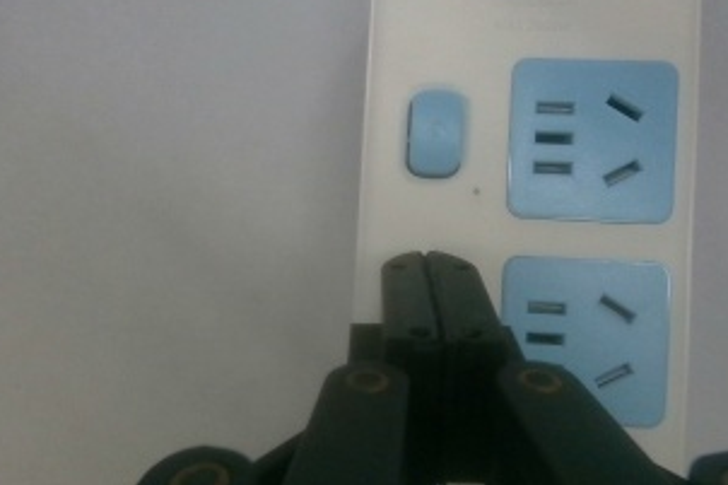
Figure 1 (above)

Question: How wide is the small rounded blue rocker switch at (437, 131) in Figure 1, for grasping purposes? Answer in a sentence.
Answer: A grasp on the small rounded blue rocker switch at (437, 131) in Figure 1 requires a jaw opening of about 12 millimetres.

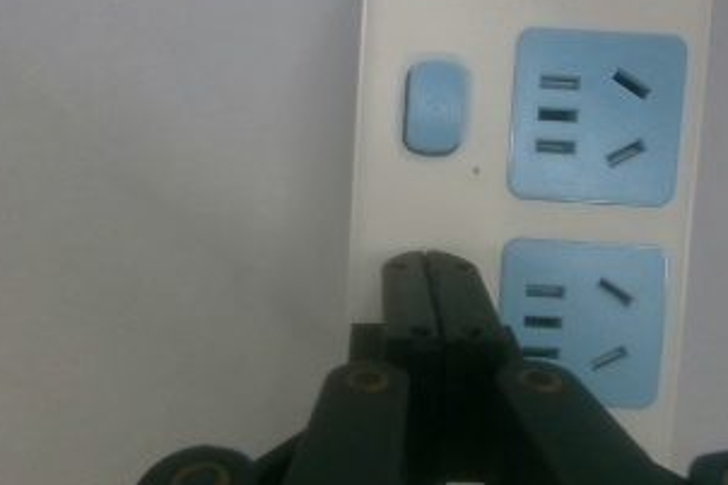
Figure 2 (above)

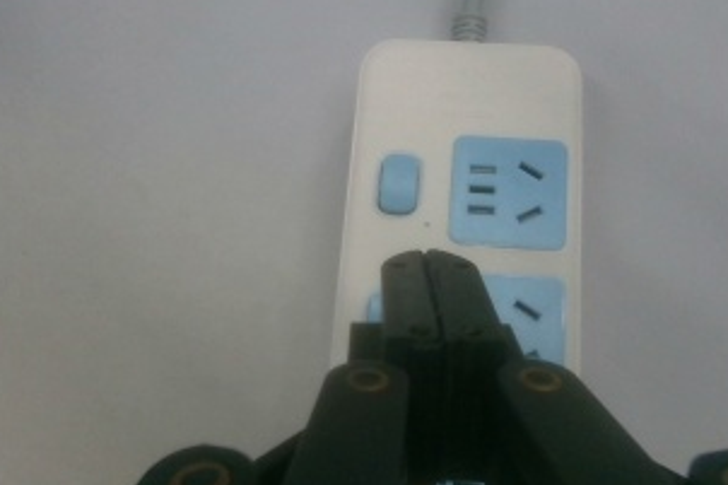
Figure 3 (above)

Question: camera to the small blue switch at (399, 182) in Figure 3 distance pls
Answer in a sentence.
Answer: By my estimate, the small blue switch at (399, 182) in Figure 3 is 158 millimetres from the camera.

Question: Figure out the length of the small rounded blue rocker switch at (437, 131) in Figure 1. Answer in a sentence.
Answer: The object referred to as the small rounded blue rocker switch at (437, 131) in Figure 1 is roughly 19 millimetres long.

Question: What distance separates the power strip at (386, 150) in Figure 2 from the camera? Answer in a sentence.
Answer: By my estimate, the power strip at (386, 150) in Figure 2 is 107 millimetres from the camera.

